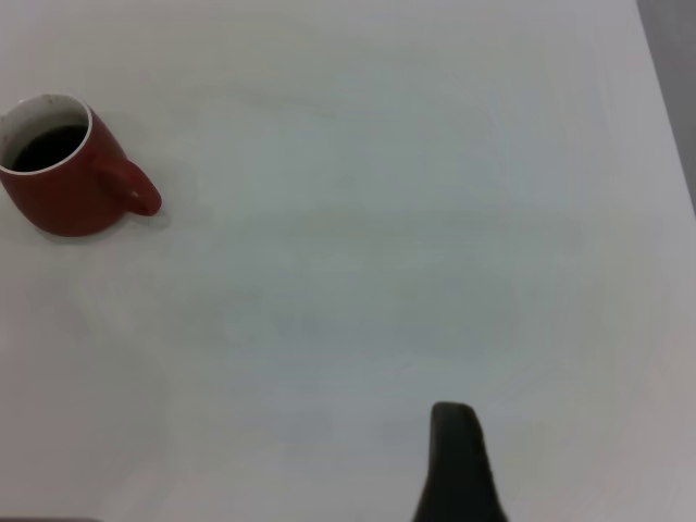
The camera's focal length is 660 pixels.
1. Which way should a virtual pan shift the view, left or right, so that the handle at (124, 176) drifts toward the edge?
right
2. If the image were cropped to keep only x >= width / 2, would the handle be cut out?
yes
3. After turning this image 90 degrees to the left, is the cup in the bottom or top half?
bottom
4. If you cut the picture in two and binned the half with the cup, which half, left or right, did you bin?
left
